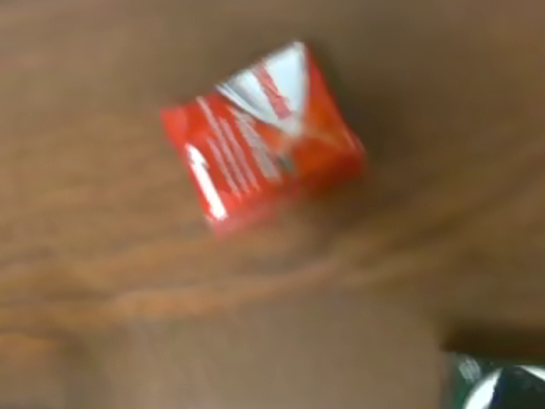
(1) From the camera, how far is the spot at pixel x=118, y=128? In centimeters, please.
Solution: about 32.1 centimeters
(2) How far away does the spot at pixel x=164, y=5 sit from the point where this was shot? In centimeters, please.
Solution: about 34.2 centimeters
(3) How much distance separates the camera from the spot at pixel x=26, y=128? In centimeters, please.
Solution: about 32.7 centimeters
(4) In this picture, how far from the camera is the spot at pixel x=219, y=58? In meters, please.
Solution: about 0.327 meters
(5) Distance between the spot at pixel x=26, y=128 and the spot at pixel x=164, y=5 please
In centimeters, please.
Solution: about 11.7 centimeters
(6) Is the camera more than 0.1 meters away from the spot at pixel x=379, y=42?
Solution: yep
